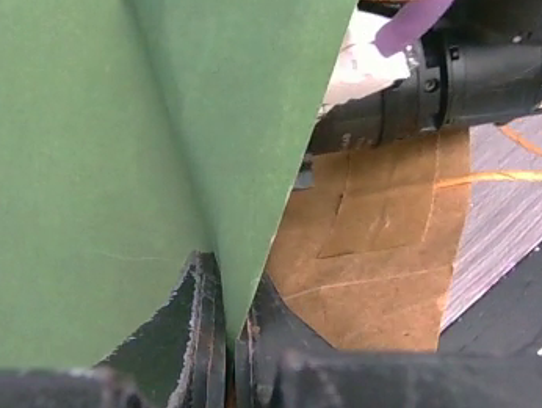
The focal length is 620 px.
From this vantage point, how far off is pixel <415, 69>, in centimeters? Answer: Estimated at 21.3cm.
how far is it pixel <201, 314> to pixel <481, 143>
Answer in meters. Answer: Estimated: 0.494m.
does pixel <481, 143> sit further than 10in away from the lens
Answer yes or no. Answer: yes
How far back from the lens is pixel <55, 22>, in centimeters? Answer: The depth is 19.0cm.
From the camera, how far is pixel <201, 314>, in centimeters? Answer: It's about 10.1cm away.
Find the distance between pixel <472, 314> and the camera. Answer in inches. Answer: I'd say 19.4in.
